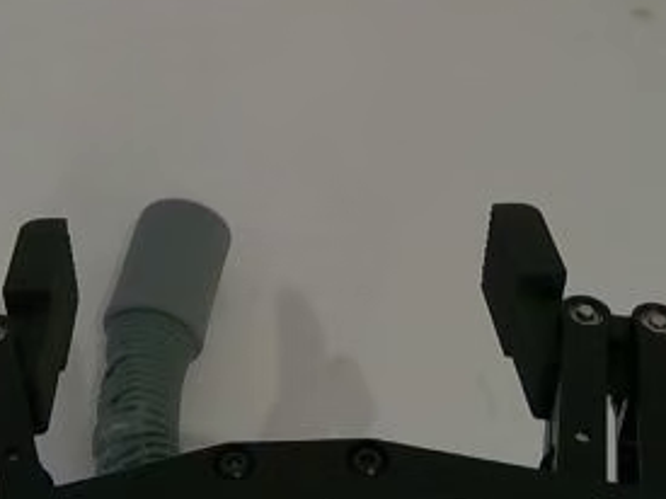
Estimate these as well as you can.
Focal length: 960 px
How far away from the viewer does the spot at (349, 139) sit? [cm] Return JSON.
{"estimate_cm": 33.6}
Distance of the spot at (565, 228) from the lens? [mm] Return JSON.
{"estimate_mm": 330}
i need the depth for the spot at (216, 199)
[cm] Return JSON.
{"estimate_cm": 31.0}
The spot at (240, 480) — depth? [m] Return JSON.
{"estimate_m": 0.119}
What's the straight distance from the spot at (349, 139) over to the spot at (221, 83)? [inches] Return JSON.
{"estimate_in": 2.0}
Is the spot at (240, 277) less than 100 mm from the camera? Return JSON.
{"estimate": false}
